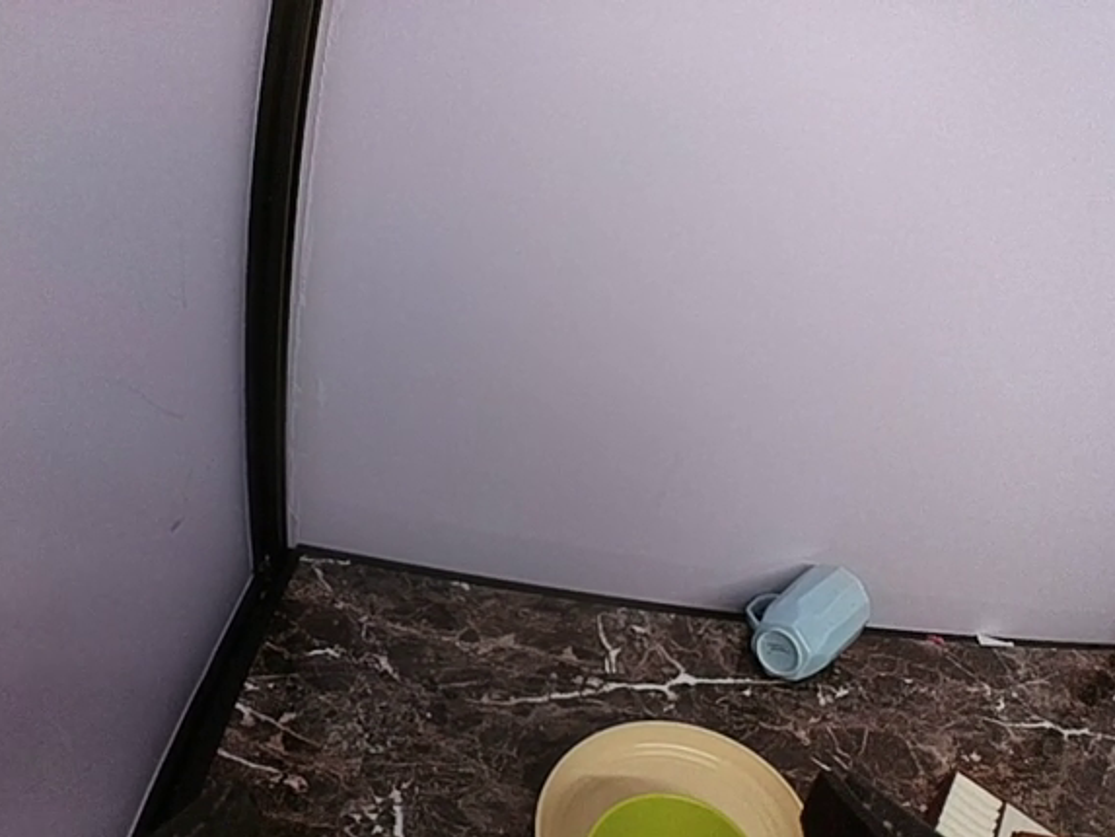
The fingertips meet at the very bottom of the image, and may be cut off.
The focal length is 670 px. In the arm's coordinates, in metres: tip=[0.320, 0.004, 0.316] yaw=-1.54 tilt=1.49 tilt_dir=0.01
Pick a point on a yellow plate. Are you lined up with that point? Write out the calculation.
Yellow plate: pixel (627, 760)
Where the gripper would land if it went straight down: below the picture
Offset right in the picture ≈ 0.127 m
Offset up in the picture ≈ 0.235 m
Picture right, in the arm's axes = (cos(yaw), sin(yaw)) = (cos(-1.54), sin(-1.54)) = (0.031, -1.000)
Picture up, in the arm's axes = (-sin(yaw), cos(yaw)) = (1.000, 0.031)
Move = offset right * picture right + offset up * picture up = 0.127 * (0.031, -1.000) + 0.235 * (1.000, 0.031) = (0.239, -0.120) m
Goal = tip + move = (0.320, 0.004) + (0.239, -0.120) = (0.559, -0.116) m
Distance to move = sqrt(0.239^2 + (-0.120)^2) = 0.267 m
Lined up (within 0.02 m)? 0.267 >= 0.02, so no
